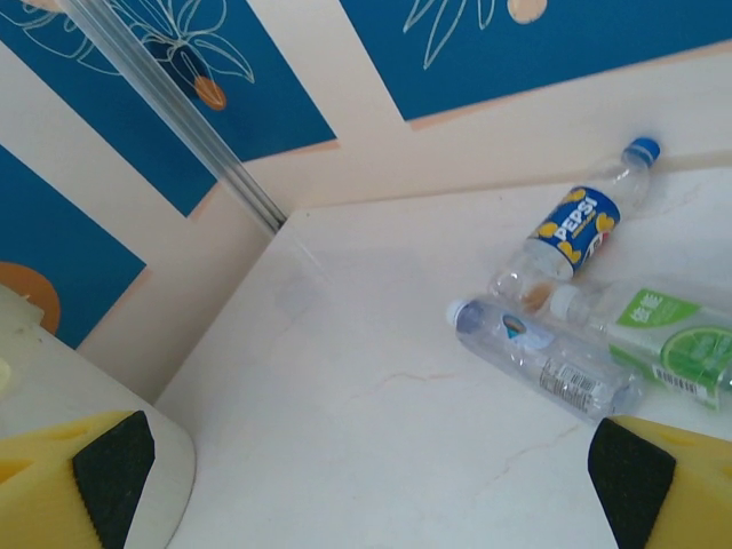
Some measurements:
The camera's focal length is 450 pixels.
Q1. Scanning the photo bottom row first and moving up, which gets encountered later, the blue-capped bottle @ (583, 220) or the white-capped bottle @ (580, 378)?
A1. The blue-capped bottle.

Q2. To set a sponge in the same half of the image as the white-capped bottle @ (580, 378), should the robot put it in the left or right half?
A2. Right.

